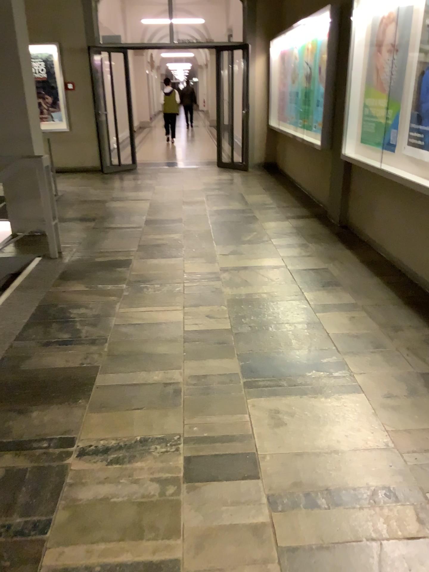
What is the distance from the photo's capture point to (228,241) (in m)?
4.61

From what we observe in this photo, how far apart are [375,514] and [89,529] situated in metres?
0.99

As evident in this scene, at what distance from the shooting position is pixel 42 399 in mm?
2330

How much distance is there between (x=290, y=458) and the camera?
1913 millimetres

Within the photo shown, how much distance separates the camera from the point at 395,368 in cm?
253

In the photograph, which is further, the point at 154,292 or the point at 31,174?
the point at 31,174

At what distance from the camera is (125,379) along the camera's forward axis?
2.48 m

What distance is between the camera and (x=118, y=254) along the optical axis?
14.1 feet

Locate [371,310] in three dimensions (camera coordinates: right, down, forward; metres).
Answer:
(1.07, 0.21, 3.20)

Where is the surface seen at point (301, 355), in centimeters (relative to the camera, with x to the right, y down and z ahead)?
(50, 43, 268)

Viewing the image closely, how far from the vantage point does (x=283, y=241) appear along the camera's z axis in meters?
4.61

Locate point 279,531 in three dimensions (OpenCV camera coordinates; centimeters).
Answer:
(22, 85, 159)

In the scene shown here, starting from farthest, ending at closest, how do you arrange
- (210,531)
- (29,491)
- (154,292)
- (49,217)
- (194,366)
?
(49,217)
(154,292)
(194,366)
(29,491)
(210,531)

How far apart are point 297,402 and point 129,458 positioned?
0.83 metres

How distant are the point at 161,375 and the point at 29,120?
132 inches

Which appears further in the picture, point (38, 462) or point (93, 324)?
point (93, 324)

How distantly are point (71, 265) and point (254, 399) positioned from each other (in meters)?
2.39

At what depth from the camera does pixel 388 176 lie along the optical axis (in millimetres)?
3855

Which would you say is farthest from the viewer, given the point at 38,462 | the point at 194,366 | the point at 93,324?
the point at 93,324

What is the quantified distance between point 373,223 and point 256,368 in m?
2.39

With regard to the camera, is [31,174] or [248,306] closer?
[248,306]

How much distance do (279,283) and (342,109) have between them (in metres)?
2.13

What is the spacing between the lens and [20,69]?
4594 mm
